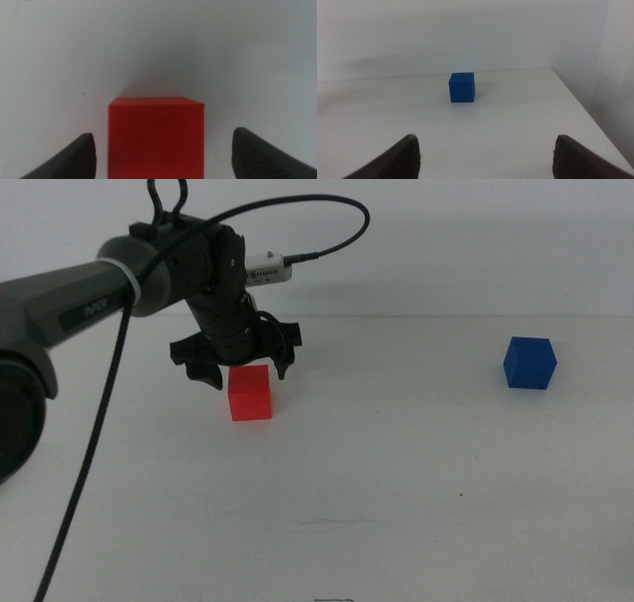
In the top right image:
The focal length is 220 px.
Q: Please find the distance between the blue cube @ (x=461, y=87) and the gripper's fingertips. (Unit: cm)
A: 35.9 cm
